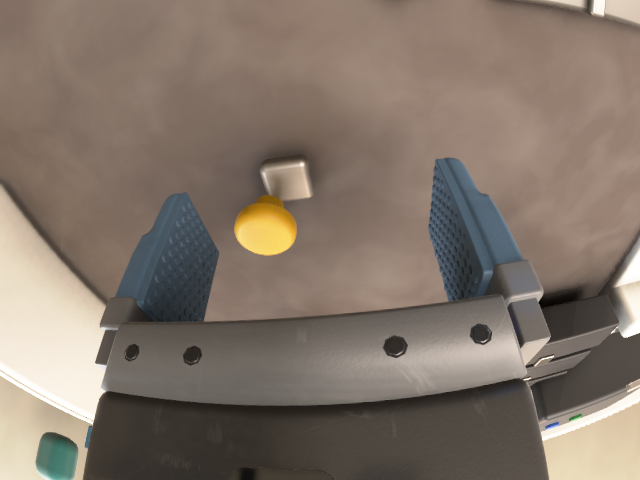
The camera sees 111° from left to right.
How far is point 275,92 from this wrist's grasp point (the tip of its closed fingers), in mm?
61

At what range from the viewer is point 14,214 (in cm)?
17.7

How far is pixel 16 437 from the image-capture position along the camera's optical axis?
890mm

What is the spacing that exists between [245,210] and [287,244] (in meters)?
0.03

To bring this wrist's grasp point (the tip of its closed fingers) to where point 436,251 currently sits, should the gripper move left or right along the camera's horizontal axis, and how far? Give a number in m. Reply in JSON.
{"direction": "right", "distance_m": 0.049}

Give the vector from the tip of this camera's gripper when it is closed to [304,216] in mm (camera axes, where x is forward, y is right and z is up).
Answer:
(70, -7, 3)

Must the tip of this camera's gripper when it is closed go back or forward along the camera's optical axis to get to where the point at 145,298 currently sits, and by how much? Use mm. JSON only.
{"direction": "back", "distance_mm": 42}

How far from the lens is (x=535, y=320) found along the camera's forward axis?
6.5 centimetres

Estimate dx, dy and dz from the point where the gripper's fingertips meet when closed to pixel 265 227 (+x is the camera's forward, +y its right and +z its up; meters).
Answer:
(0.029, -0.024, -0.006)

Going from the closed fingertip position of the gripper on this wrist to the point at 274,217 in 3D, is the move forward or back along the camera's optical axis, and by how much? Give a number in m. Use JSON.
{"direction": "forward", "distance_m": 0.025}

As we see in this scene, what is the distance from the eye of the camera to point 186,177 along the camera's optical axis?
0.583ft

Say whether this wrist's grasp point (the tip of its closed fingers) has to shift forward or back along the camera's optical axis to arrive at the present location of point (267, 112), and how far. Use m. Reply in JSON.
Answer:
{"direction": "forward", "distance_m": 0.019}

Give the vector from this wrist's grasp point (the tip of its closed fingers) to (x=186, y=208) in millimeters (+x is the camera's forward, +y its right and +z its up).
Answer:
(-11, -49, 0)

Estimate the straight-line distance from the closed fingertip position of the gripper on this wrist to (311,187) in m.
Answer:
0.05

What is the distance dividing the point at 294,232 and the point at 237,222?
2.9 cm

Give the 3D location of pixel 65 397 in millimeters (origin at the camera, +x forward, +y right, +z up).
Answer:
(199, -217, -134)

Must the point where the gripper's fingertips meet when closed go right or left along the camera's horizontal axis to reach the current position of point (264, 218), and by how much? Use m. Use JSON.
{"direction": "left", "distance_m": 0.024}

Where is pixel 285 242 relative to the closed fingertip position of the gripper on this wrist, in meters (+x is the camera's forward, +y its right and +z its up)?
(0.037, -0.015, -0.013)

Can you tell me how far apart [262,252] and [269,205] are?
29 mm

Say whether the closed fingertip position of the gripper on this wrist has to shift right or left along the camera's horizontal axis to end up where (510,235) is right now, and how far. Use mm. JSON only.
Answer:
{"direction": "right", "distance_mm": 56}
